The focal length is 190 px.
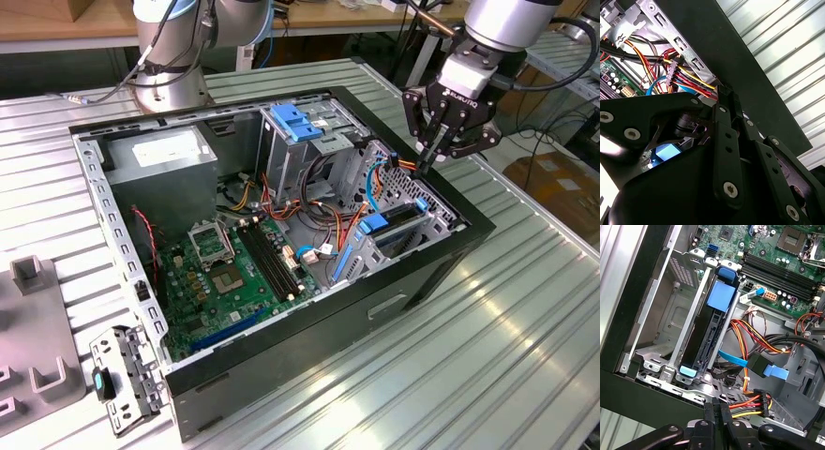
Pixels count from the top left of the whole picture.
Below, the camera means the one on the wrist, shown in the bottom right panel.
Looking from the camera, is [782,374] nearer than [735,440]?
No

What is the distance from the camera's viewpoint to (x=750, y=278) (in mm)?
325

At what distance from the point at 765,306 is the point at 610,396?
27.9 cm

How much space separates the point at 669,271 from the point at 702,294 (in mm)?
98

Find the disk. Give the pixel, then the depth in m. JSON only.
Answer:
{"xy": [707, 335], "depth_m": 0.191}

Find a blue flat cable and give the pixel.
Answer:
[760,364]

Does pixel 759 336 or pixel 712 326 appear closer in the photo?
pixel 712 326

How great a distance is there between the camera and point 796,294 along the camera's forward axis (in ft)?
1.06

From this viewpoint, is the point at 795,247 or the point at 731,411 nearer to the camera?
the point at 731,411

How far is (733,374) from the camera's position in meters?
0.28

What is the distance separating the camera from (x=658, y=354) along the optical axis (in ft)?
0.74

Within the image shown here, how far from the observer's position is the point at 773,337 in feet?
0.97

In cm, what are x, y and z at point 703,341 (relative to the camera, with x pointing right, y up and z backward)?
(-0.9, -0.4, -19.1)

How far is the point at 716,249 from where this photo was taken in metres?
0.32

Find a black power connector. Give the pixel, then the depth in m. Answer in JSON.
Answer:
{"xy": [762, 404], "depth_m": 0.172}

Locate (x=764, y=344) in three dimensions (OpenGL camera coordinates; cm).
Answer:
(7.5, -1.0, -27.1)

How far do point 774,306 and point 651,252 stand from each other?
0.23 meters

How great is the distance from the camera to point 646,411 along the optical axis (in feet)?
0.56

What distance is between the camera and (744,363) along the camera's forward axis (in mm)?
229

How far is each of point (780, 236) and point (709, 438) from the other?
13.61 inches
